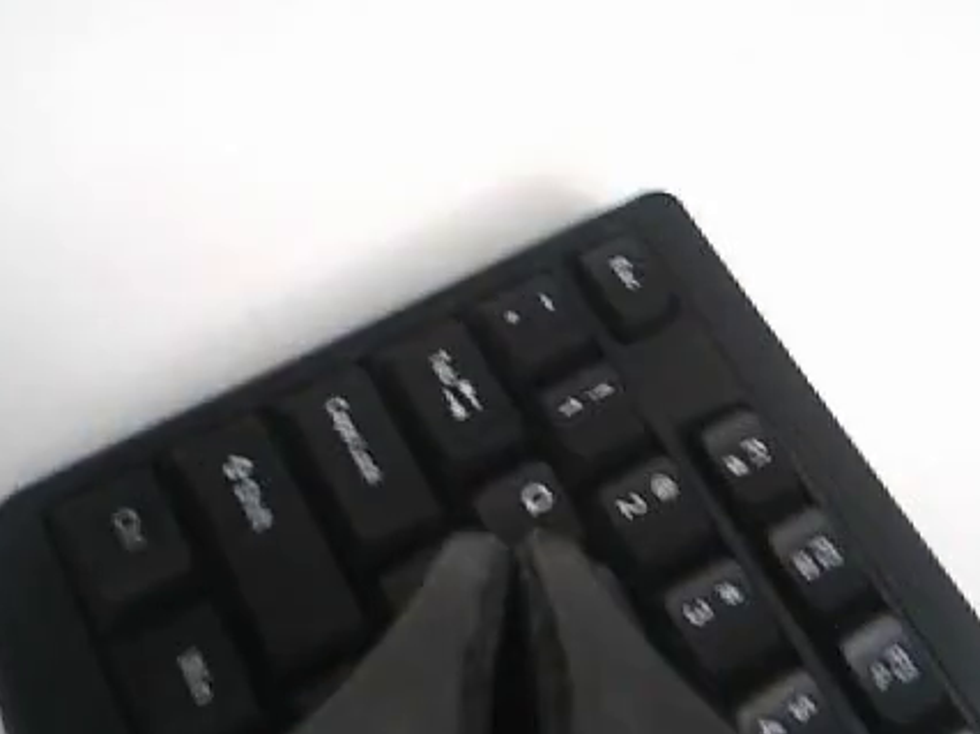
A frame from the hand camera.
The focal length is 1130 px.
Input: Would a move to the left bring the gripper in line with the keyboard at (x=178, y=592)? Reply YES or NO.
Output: YES
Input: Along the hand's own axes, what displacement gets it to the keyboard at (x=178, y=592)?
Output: left by 5.0 cm, then down by 2.3 cm, then forward by 5.3 cm
